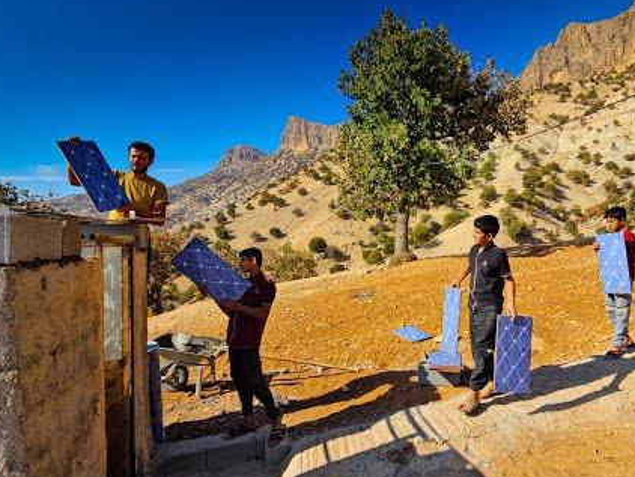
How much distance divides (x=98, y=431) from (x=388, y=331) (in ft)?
21.8

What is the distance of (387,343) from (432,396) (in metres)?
2.79

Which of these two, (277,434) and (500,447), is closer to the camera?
(500,447)

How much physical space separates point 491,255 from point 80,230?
3672 mm

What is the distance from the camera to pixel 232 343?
509 centimetres

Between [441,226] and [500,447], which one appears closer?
[500,447]

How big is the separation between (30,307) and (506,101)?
18.2 metres

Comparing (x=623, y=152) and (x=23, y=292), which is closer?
(x=23, y=292)

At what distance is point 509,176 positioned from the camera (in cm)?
3995

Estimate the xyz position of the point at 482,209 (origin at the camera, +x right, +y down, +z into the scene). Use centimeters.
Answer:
(1321, -230, 3479)

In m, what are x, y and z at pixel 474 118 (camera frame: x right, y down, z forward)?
(6.19, -4.72, 17.16)

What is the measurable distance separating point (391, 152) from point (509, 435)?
1292 centimetres

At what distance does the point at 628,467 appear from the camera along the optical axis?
11.5 ft

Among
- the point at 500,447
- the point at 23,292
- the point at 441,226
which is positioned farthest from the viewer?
the point at 441,226

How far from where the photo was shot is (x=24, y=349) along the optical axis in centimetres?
251

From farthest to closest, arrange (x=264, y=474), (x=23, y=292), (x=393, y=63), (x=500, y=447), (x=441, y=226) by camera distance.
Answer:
(x=441, y=226) > (x=393, y=63) > (x=264, y=474) > (x=500, y=447) > (x=23, y=292)

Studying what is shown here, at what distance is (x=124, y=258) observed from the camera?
424 centimetres

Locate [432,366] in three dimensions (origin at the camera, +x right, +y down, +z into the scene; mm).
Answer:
(1593, 1749, 6023)

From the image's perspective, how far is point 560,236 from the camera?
96.8 feet

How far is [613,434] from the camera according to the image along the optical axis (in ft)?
13.1

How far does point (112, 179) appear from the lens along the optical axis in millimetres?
4360

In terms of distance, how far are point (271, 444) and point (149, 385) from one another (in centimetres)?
148

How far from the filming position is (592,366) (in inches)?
223
